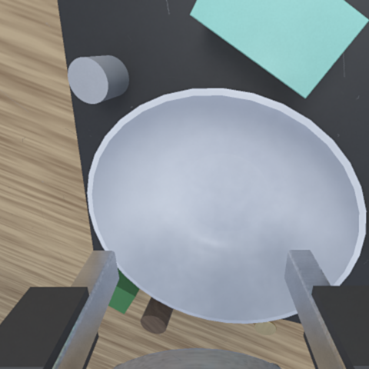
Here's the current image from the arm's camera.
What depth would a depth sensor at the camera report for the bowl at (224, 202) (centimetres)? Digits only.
19.4
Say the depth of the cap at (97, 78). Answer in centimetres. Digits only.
15.4
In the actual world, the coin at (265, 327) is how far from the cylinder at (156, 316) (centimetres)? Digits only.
10.7
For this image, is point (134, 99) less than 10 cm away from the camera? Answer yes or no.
No.
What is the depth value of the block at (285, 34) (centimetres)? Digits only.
11.1
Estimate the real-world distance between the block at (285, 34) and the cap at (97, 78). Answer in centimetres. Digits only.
10.0
